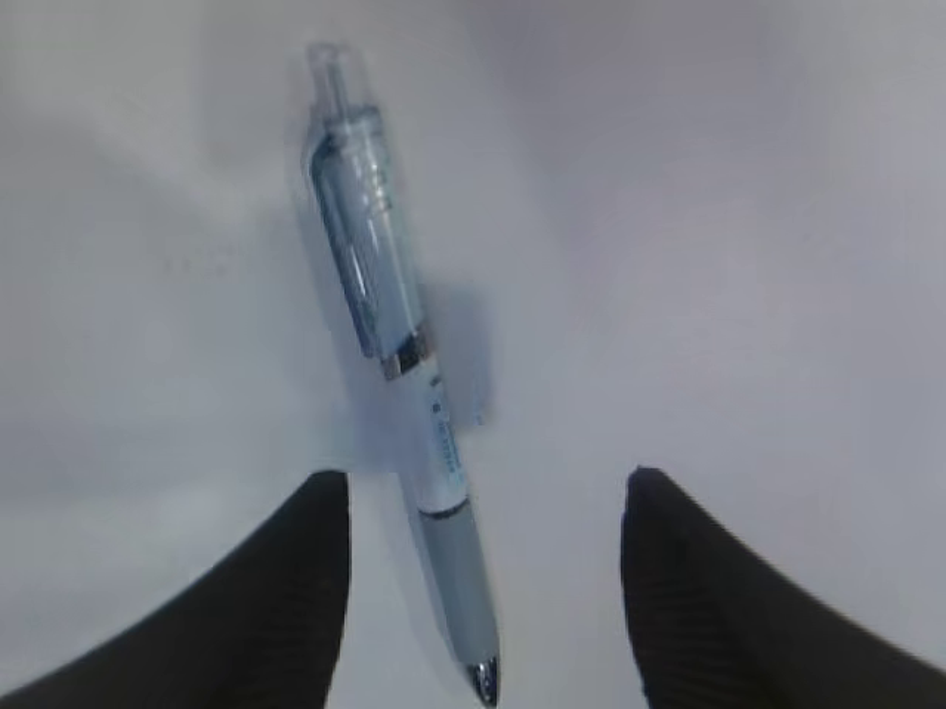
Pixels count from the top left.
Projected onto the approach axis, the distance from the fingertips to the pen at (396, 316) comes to 32 mm.
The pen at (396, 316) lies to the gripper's left.
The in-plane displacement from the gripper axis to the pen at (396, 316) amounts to 18 mm to the left and 25 mm up.
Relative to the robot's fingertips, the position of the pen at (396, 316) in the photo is higher.
